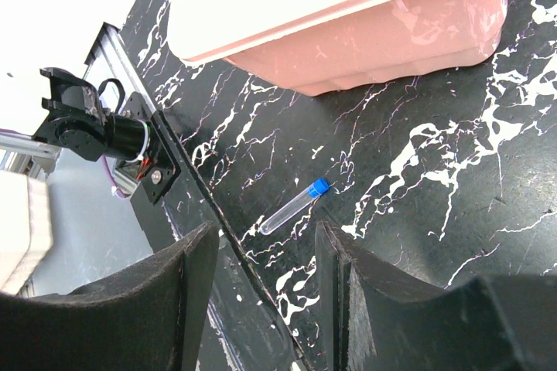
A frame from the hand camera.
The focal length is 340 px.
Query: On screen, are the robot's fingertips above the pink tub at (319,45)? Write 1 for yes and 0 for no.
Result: 0
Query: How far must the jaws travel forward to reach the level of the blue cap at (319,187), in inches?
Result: approx. 4.4 inches
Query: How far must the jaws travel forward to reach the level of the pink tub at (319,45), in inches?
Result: approx. 4.9 inches
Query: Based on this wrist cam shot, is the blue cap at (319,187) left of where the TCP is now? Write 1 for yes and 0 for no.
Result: 0
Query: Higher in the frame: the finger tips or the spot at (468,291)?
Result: the finger tips
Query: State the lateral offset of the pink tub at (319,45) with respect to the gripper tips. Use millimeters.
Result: right 33 millimeters
